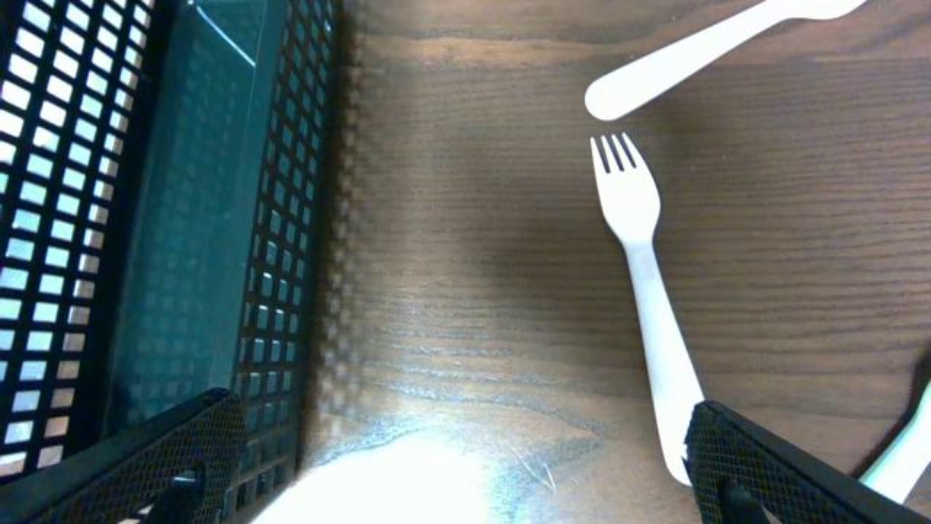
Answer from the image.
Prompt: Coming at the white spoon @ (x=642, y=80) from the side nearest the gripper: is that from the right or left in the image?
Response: left

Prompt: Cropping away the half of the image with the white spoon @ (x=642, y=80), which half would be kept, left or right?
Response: left

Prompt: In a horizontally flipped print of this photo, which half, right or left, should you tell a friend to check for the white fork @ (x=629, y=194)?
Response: left

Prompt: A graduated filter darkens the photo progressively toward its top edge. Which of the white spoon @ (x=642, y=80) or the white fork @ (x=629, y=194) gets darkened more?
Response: the white spoon

